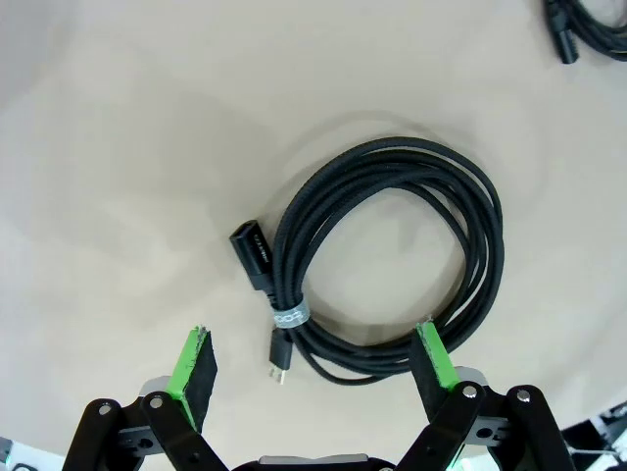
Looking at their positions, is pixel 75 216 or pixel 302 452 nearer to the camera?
pixel 75 216

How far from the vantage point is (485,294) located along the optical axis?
0.188 m

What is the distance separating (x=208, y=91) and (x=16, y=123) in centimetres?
10.4

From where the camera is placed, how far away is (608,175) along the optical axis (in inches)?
7.48

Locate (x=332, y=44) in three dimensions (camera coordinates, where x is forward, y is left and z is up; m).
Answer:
(0.139, -0.008, 0.086)

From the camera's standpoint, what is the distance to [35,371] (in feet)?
0.616

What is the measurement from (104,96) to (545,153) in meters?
0.236

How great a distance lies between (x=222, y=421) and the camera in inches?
8.95

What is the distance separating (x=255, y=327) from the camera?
7.65 inches

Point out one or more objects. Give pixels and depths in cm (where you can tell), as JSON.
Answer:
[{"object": "coil", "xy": [487, 229], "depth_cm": 17.5}, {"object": "black plug", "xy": [253, 253], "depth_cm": 16.0}, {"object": "small grey band", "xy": [289, 316]}]

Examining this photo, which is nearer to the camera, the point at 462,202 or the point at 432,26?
the point at 432,26

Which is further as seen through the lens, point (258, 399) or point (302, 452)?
point (302, 452)

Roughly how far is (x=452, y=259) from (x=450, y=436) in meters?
0.134

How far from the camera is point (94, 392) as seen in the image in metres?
0.202

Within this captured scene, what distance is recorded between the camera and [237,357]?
20.2cm

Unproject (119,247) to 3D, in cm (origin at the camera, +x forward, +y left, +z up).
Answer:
(16.2, 9.9, -0.3)

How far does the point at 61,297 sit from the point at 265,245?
127 mm

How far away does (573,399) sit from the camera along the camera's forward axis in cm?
32.5
